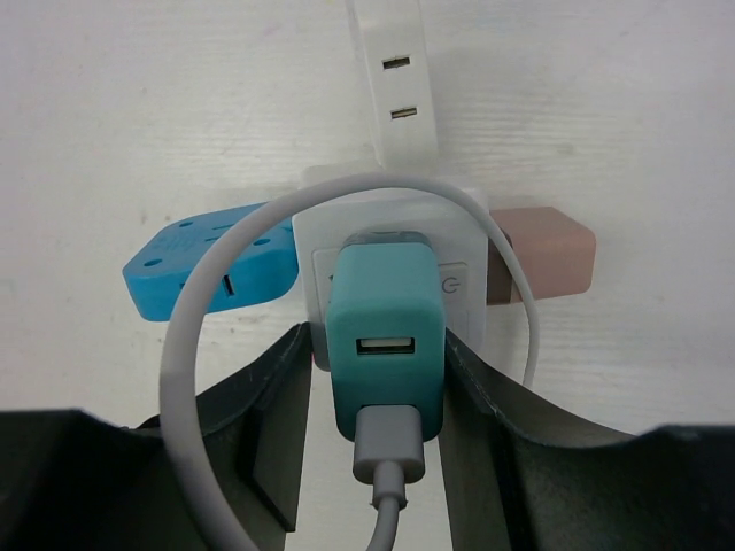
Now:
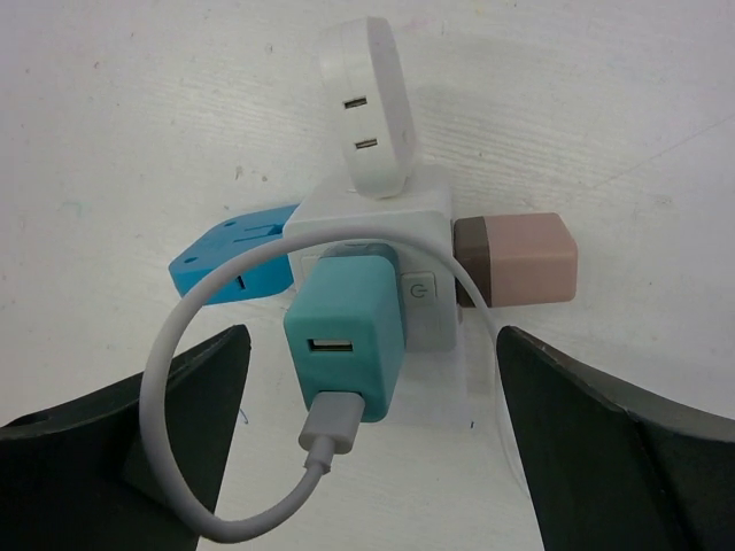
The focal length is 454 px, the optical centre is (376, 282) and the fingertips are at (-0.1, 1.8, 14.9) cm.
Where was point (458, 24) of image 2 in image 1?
[311, 21]
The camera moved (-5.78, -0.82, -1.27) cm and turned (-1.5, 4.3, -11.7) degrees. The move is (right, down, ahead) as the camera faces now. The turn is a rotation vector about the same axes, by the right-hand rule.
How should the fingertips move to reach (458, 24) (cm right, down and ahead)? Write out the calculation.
Same point in image 1: (311, 21)
Lens distortion: small
Corrected for the turn = (311, 21) rotated by (1.5, -4.3, 11.7) degrees = (332, -9)
Disparity in x = 332 - 458 = -126 px
Pixels from centre = 332 - 376 = -44 px
Depth = (focal length * move right - pixels from centre * move ahead) / disparity = (454 * (-5.78) - (-44) * (-1.27)) / (-126) = (-2624.12 - 55.88) / (-126) = -2680 / (-126) = 21.3 cm
Right of the camera ~ 3.9 cm
Down from the camera ~ -12.3 cm
Offset = (right, down, depth) - fingertips = (3.9, -12.3, 21.3) - (-0.1, 1.8, 14.9) = (4.0, -14.1, 6.4) cm
Between the fingers? no
